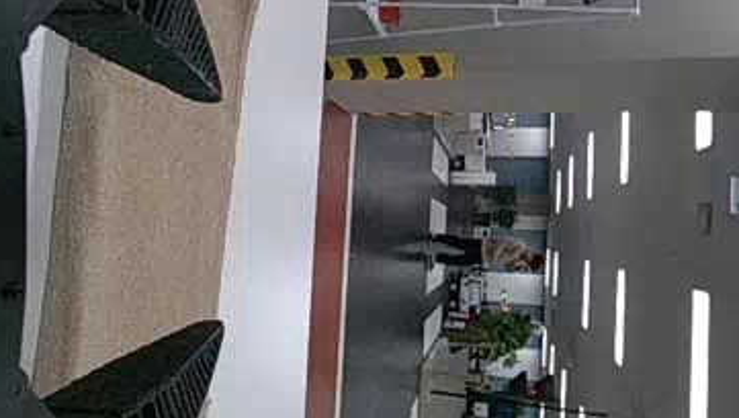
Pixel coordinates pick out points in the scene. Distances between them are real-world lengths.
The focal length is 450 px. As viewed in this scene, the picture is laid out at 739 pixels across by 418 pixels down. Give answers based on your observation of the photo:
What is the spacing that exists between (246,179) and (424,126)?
5.800 metres

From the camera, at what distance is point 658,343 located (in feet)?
14.381

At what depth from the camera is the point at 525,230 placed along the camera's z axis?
10.042 metres

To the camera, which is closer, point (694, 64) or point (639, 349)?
point (694, 64)

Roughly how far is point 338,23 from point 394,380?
12.584 ft

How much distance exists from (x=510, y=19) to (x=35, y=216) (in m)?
2.204

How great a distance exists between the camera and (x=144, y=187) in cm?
33.2

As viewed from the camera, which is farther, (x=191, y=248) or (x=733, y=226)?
(x=733, y=226)

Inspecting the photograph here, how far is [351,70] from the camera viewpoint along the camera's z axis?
2329mm

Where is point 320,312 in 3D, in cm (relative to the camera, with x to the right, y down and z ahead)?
(-32.1, 68.7, 297.9)

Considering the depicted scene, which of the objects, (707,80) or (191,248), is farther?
(707,80)

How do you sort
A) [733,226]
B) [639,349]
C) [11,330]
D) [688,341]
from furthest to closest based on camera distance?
1. [639,349]
2. [688,341]
3. [733,226]
4. [11,330]

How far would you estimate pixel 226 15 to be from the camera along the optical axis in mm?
404

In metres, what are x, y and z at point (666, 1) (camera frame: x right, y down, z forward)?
(1.313, -0.921, 1.869)

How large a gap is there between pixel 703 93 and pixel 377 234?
2.670m

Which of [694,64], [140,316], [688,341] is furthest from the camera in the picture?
[688,341]

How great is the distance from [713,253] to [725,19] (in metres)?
2.230

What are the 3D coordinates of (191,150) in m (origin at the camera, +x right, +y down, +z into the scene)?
(-0.147, -0.048, 0.377)

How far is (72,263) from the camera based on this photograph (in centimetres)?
27.8

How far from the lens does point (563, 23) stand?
199.0 cm

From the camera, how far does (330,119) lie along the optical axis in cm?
292.3

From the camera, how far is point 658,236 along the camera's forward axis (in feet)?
14.959

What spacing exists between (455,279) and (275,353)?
31.343 ft
